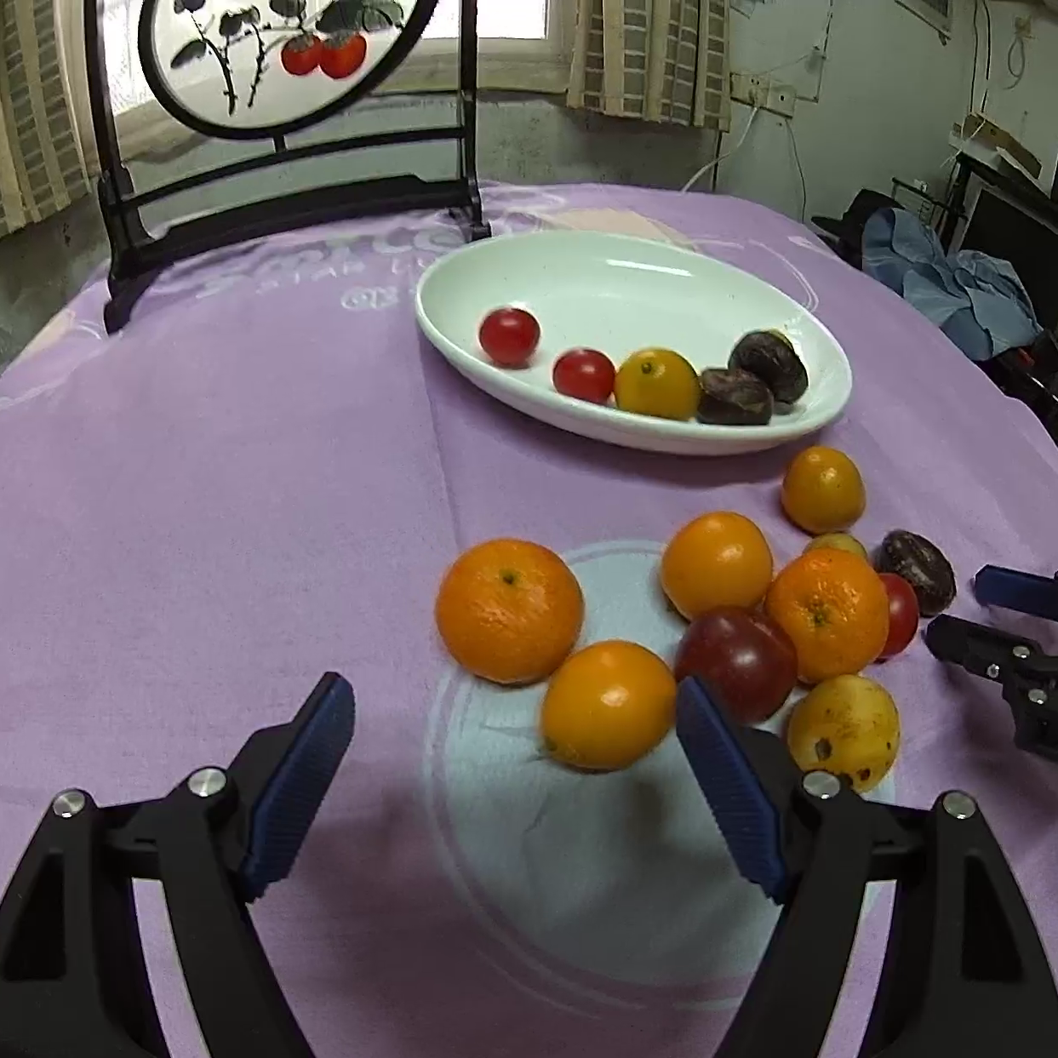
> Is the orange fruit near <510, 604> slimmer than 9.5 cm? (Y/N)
Y
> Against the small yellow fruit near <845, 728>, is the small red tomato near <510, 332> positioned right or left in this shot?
left
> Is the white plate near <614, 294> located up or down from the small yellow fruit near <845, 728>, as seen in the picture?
up
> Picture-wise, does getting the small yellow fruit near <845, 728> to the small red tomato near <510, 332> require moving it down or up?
up
